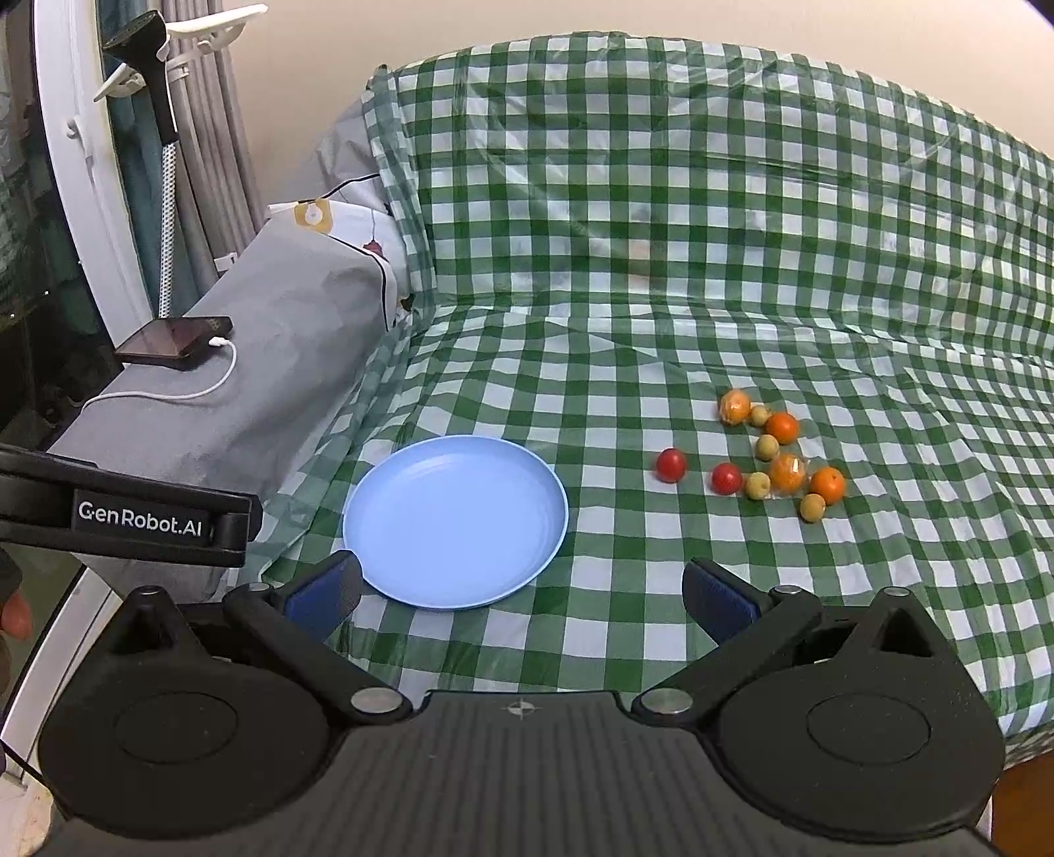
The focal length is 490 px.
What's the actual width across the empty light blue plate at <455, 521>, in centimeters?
roughly 20.0 cm
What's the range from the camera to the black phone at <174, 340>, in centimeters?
roughly 40.2 cm
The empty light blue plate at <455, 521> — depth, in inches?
roughly 17.4 in
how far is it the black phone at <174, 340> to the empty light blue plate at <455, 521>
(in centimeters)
roughly 34.3 cm
